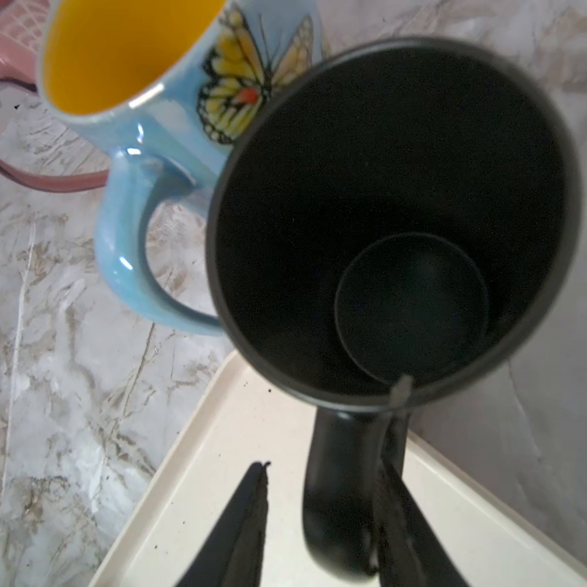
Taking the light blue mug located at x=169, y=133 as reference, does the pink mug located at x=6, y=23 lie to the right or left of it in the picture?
Left.
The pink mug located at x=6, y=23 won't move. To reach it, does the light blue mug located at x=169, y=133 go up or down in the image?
Up.
